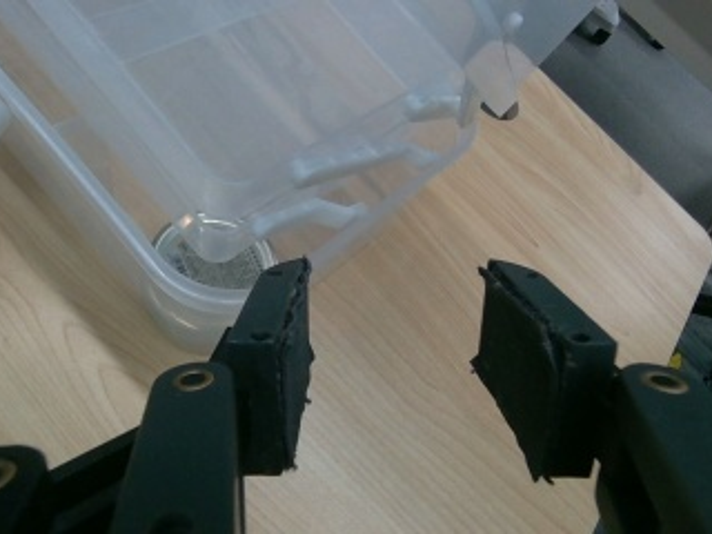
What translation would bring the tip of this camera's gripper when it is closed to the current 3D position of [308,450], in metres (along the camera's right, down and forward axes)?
(-0.034, 0.091, 0.145)

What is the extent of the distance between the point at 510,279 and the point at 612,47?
1.99 meters

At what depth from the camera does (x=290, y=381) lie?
0.261 ft

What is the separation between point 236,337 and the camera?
75 mm

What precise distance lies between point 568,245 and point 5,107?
0.37 metres

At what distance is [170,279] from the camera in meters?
0.17

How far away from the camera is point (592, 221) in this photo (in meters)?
0.41

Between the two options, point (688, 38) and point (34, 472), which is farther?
point (688, 38)

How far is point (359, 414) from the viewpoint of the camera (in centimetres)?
27.5

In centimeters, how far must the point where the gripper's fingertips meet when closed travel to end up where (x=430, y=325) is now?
21.0

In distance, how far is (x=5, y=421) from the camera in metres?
0.22

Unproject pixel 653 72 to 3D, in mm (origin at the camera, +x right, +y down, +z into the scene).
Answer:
(1067, -700, 1725)

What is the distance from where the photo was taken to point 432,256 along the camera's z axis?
1.114 ft

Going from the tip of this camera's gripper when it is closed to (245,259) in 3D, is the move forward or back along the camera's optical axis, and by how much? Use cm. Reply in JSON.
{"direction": "forward", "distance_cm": 14.8}

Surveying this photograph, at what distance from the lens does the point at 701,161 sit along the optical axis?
1.62m

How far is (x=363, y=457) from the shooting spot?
10.46 inches

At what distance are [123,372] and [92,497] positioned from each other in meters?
0.20

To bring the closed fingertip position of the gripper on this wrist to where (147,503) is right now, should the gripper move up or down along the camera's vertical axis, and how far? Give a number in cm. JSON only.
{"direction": "down", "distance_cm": 1.7}

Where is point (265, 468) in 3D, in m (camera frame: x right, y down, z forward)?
(-0.015, 0.033, 0.078)

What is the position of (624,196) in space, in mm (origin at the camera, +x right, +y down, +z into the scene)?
(247, -64, 443)

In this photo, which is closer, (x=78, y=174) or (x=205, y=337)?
(x=78, y=174)

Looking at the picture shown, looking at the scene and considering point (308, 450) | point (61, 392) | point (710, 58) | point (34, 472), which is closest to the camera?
point (34, 472)

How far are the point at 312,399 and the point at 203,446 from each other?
8.63 inches

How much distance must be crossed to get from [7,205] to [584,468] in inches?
11.52

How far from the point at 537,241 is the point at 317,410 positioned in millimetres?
223

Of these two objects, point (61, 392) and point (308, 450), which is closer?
point (61, 392)

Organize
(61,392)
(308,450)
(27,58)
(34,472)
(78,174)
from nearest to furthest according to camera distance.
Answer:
(34,472)
(78,174)
(61,392)
(308,450)
(27,58)
